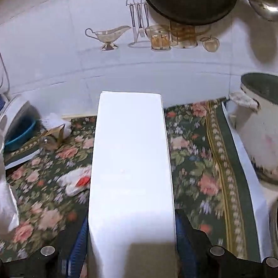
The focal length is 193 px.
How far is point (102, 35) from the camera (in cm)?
46.2
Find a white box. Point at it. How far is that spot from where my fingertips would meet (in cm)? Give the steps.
Where the fingertips would meet: at (132, 218), depth ≈ 12.9 cm
White box: at (132, 184), depth ≈ 11.5 cm
Ahead = object depth − fingertip depth = 11.5 − 12.9 = -1.4 cm
Right of the fingertips ≈ 0.0 cm
Down from the fingertips ≈ -2.5 cm
Total distance = √(ahead² + right² + down²) = √((-1.4)² + 0.0² + (-2.5)²) = 2.9 cm
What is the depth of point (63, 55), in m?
0.519
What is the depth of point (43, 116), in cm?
70.7
